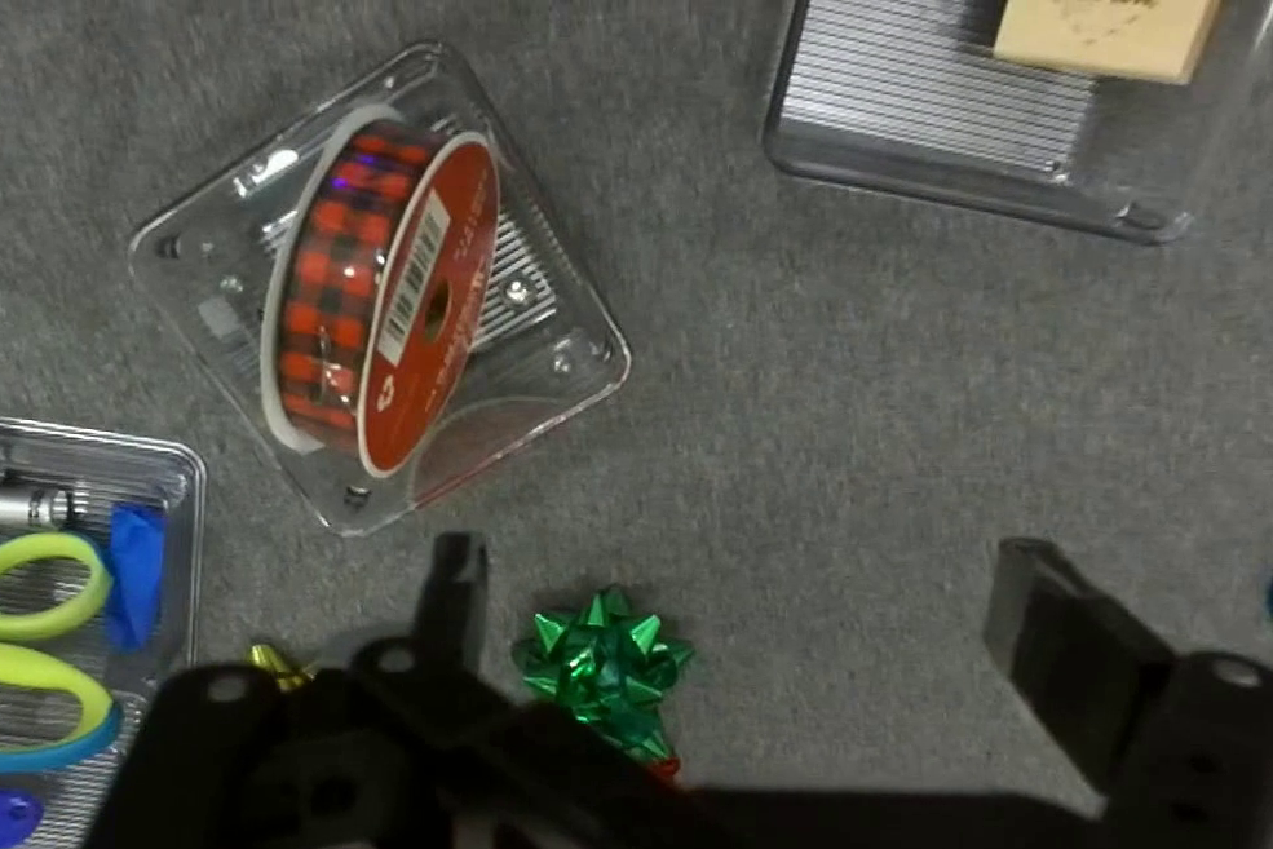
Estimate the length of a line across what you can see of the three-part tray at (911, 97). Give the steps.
True size ≈ 15.3 cm
Edge pixels: (767, 122), (1232, 122)
Size in the image = 1232 − 767 = 465 px
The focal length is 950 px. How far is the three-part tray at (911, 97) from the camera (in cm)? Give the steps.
Depth = focal length × true size ÷ size in the image = 950 × 15.3 ÷ 465 = 31.3 cm
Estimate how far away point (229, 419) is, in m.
0.34
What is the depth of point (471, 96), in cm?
30.2
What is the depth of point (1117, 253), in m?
0.33
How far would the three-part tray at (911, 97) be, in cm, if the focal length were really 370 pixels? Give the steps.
Depth = focal length × true size ÷ size in the image = 370 × 15.3 ÷ 465 = 12.2 cm
